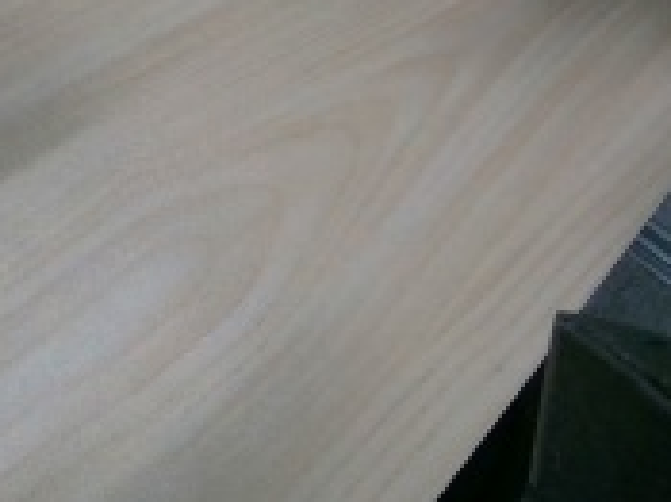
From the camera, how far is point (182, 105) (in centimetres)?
18.3

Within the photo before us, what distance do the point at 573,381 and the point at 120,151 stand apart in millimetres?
107

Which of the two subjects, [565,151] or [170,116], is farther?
[565,151]

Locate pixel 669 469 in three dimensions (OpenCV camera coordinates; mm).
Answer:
(29, 19, 80)

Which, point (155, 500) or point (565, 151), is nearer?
point (155, 500)

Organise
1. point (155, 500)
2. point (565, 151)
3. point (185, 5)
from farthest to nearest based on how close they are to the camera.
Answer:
point (565, 151) > point (185, 5) > point (155, 500)

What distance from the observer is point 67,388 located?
13.3cm

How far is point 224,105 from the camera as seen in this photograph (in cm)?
18.8

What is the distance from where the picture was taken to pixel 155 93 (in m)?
0.18

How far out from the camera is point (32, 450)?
0.12 meters

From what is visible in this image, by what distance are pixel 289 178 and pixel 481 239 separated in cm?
4.5

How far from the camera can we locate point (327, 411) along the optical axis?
0.498ft

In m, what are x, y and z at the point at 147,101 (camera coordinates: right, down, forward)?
(-0.041, -0.033, 0.179)

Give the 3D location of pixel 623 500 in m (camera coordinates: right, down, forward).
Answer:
(0.027, 0.024, 0.085)

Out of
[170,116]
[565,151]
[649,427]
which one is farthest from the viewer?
[565,151]

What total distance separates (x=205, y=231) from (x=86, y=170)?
27mm

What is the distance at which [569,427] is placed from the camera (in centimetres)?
9.4

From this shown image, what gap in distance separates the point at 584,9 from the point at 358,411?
0.562 feet

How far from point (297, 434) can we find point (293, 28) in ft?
0.37

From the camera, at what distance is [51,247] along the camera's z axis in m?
0.15

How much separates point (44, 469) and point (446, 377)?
0.08 meters

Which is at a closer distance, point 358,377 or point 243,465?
point 243,465

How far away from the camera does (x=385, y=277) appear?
0.18m
